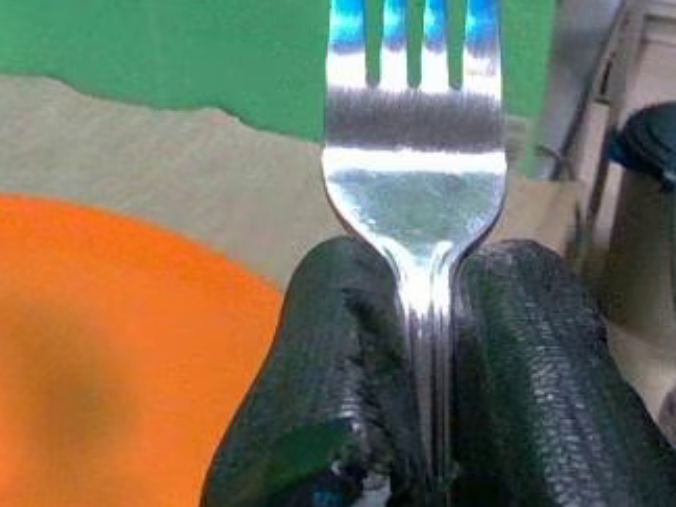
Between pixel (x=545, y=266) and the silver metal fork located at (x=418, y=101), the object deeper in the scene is the silver metal fork located at (x=418, y=101).
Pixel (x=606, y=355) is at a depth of seven centimetres.
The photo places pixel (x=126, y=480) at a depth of twenty centimetres.
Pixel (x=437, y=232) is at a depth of ten centimetres.
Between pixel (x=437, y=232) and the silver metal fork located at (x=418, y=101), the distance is two centimetres.
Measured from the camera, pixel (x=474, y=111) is twelve centimetres away.
